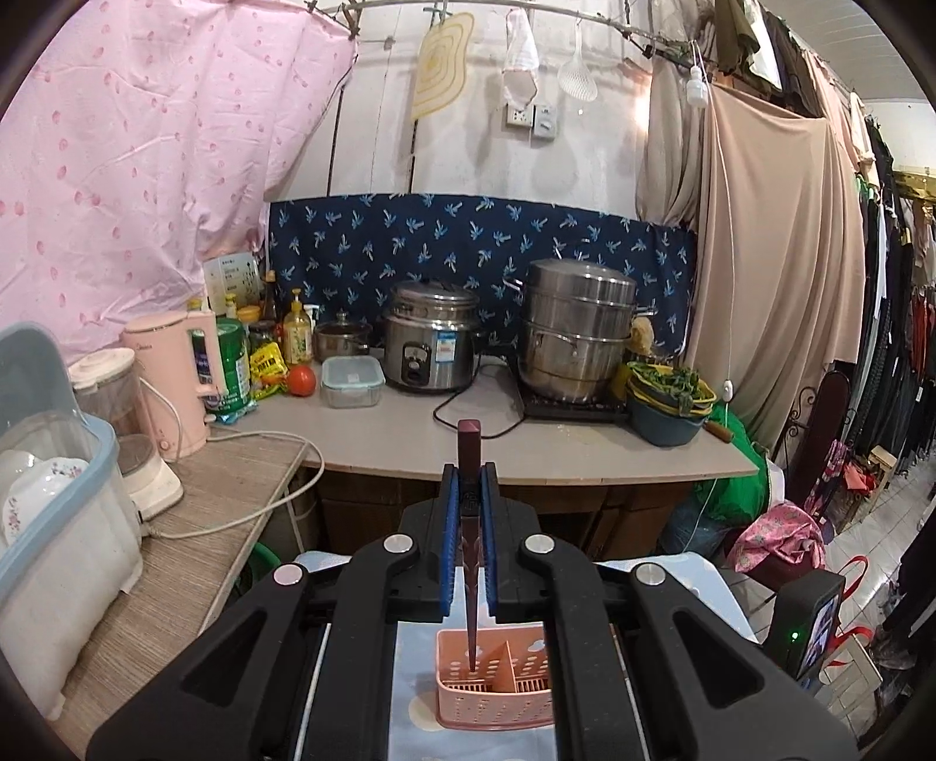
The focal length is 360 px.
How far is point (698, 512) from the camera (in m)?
0.884
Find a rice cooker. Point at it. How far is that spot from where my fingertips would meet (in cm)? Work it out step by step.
Where the fingertips would meet: pixel (468, 473), depth ≈ 13.1 cm
Rice cooker: pixel (430, 352), depth ≈ 85.6 cm
Forward = object depth - fingertip depth = 85.6 - 13.1 = 72.5 cm
Right of the fingertips ≈ -9.1 cm
Down from the fingertips ≈ -9.9 cm
Straight-line distance = √(forward² + right² + down²) = √(72.5² + (-9.1)² + (-9.9)²) = 73.7 cm
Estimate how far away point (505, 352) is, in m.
1.223
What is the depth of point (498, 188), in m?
1.079
